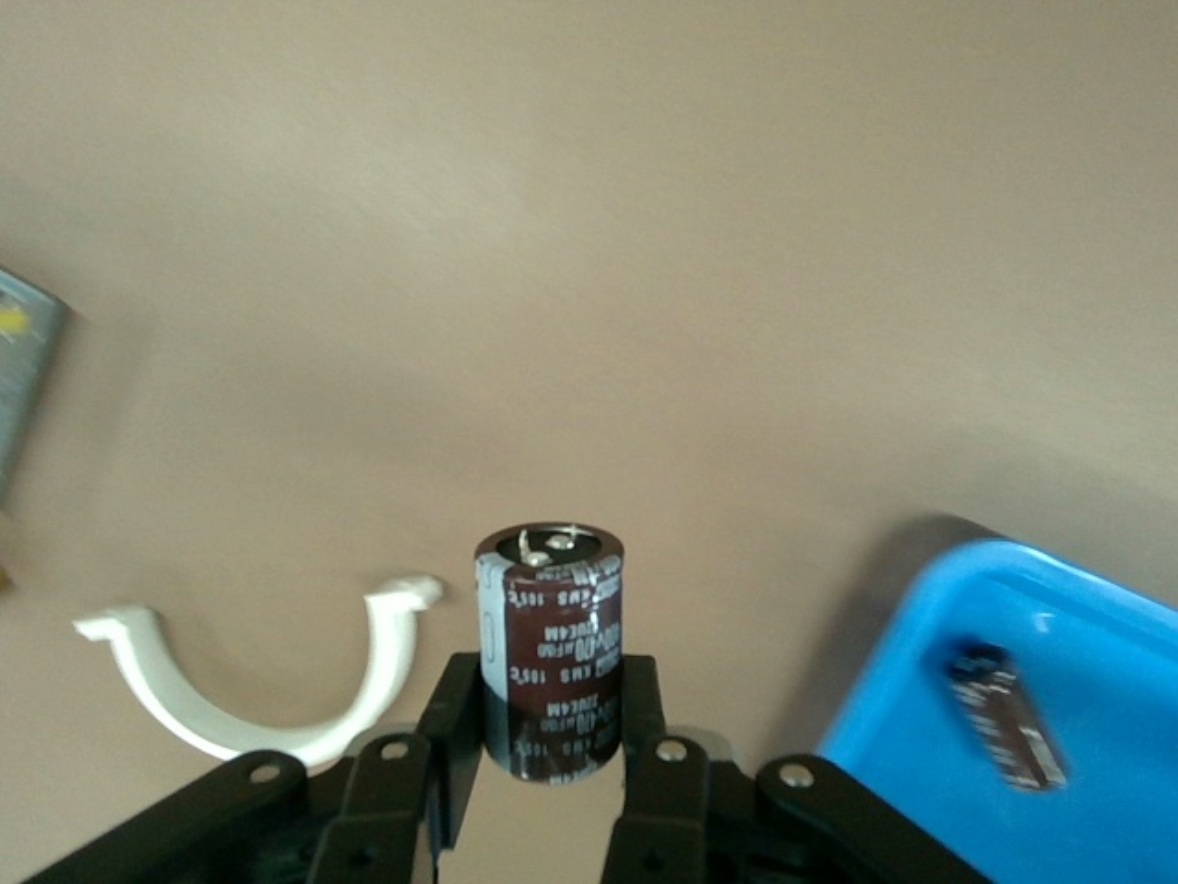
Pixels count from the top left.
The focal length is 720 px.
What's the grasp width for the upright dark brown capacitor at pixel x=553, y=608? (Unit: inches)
Roughly 1.1 in.
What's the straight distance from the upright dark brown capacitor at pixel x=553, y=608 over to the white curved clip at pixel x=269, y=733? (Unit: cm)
Roughly 34.3 cm.
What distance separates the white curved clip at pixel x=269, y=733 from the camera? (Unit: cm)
Roughly 39.9 cm.
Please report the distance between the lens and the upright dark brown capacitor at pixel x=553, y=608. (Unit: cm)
Roughly 13.5 cm.
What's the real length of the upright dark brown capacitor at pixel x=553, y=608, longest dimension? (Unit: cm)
Roughly 5.2 cm.
